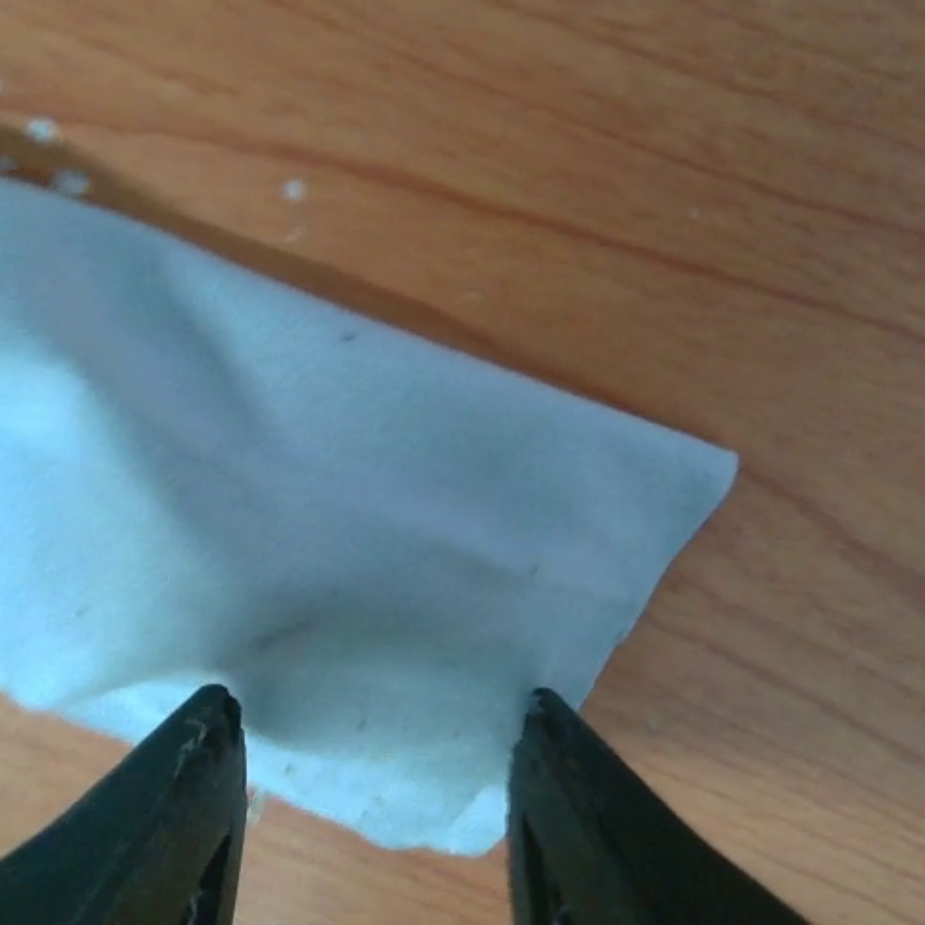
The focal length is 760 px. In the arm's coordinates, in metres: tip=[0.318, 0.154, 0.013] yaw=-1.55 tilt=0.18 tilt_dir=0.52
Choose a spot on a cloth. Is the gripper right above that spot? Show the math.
Cloth: pixel (79, 467)
Where the gripper would land: (380, 706)
Error right in the picture: about -0.035 m
Error up in the picture: about 0.033 m
Picture right, in the arm's axes = (cos(yaw), sin(yaw)) = (cos(-1.55), sin(-1.55)) = (0.021, -1.000)
Picture up, in the arm's axes = (-sin(yaw), cos(yaw)) = (1.000, 0.021)
Move = error right * picture right + error up * picture up = -0.035 * (0.021, -1.000) + 0.033 * (1.000, 0.021) = (0.032, 0.036) m
New position = tip + move = (0.318, 0.154) + (0.032, 0.036) = (0.350, 0.190) m
Distance to move = sqrt(0.032^2 + 0.036^2) = 0.048 m
Lined up (within 0.02 m)? 0.048 >= 0.02, so no
